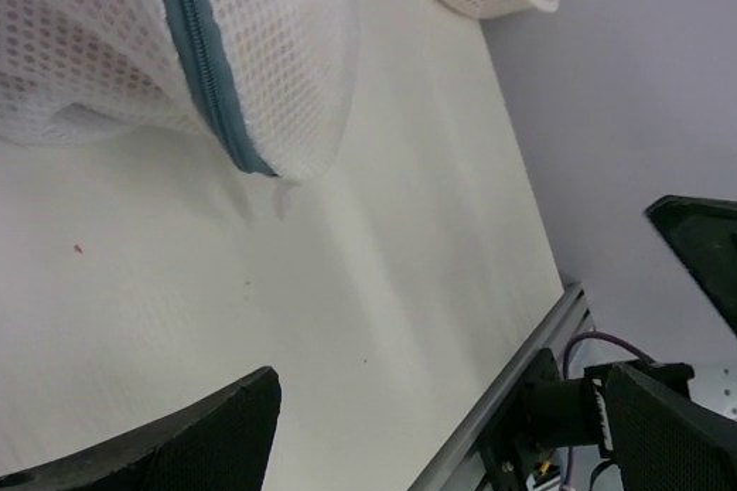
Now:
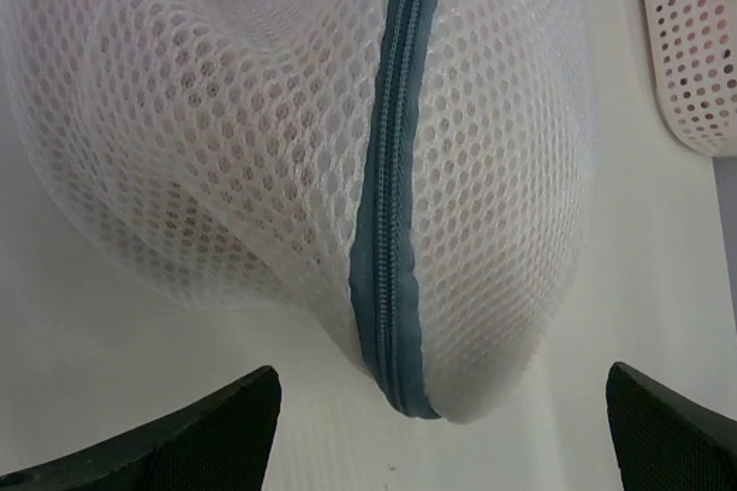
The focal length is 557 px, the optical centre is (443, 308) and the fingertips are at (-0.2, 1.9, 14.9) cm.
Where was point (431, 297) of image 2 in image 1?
[232, 44]
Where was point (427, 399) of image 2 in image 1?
[253, 144]
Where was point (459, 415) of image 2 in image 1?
[286, 162]
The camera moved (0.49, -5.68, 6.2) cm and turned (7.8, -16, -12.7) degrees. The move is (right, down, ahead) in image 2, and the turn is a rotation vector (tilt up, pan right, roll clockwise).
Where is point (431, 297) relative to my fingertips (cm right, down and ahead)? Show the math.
Same point in image 1: (232, 44)
Lens distortion: small
With the camera's turn undone = (232, 44) rotated by (-7.8, 16, 12.7) degrees = (450, 123)
Parallax in y = 123 − 297 = -174 px
Pixels from centre = 123 − 308 = -185 px
Depth = (focal length × move down − pixels from centre × move ahead) / parallax = (557 × (-5.68) − (-185) × 6.2) / (-174) = (-3163.76 − (-1147)) / (-174) = -2016.76 / (-174) = 11.6 cm
Right of the camera = (x − centre x) × depth / focal length = (431 − 443) × 11.6 / 557 = -0.2 cm
Down from the camera = (y − centre y) × depth / focal length = (297 − 308) × 11.6 / 557 = -0.2 cm
Offset = (right, down, depth) − fingertips = (-0.2, -0.2, 11.6) − (-0.2, 1.9, 14.9) = (0.0, -2.1, -3.3) cm
Between the fingers? no
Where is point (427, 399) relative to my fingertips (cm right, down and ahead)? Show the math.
Same point in image 1: (253, 144)
Lens distortion: small
With the camera's turn undone = (253, 144) rotated by (-7.8, 16, 12.7) degrees = (447, 211)
Parallax in y = 211 − 399 = -188 px
Pixels from centre = 211 − 308 = -97 px
Depth = (focal length × move down − pixels from centre × move ahead) / parallax = (557 × (-5.68) − (-97) × 6.2) / (-188) = (-3163.76 − (-601.4)) / (-188) = -2562.36 / (-188) = 13.6 cm
Right of the camera = (x − centre x) × depth / focal length = (427 − 443) × 13.6 / 557 = -0.4 cm
Down from the camera = (y − centre y) × depth / focal length = (399 − 308) × 13.6 / 557 = 2.2 cm
Offset = (right, down, depth) − fingertips = (-0.4, 2.2, 13.6) − (-0.2, 1.9, 14.9) = (-0.2, 0.3, -1.3) cm
Between the fingers? yes
